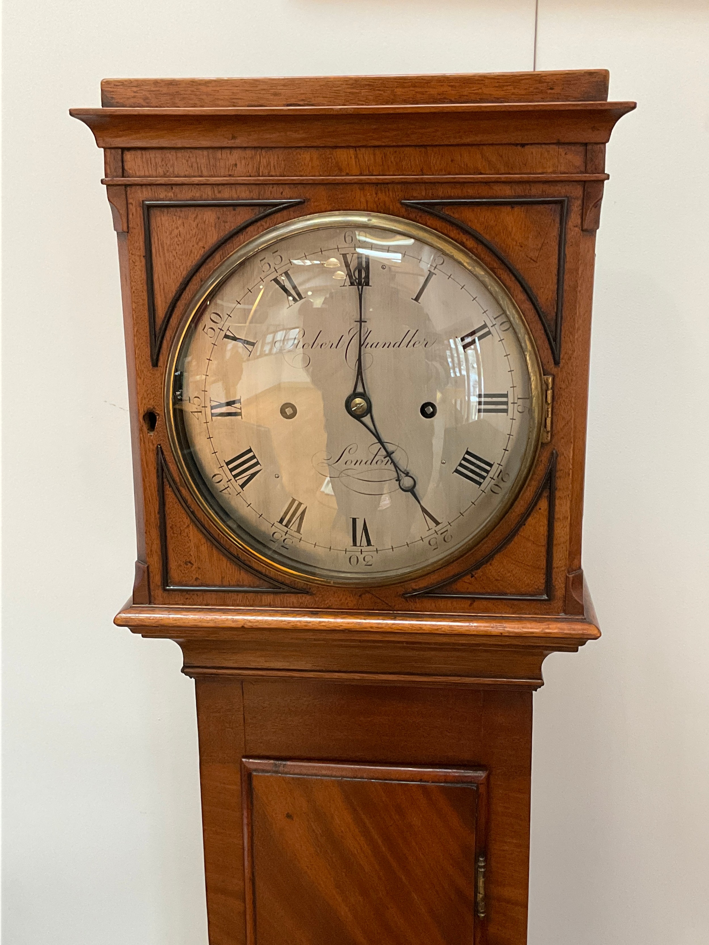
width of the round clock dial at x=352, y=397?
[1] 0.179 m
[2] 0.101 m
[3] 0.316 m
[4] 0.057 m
3
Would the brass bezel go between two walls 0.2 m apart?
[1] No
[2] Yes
1
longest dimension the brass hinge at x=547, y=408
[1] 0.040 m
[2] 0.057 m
2
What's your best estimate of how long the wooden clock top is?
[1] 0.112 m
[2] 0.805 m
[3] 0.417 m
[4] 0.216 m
3
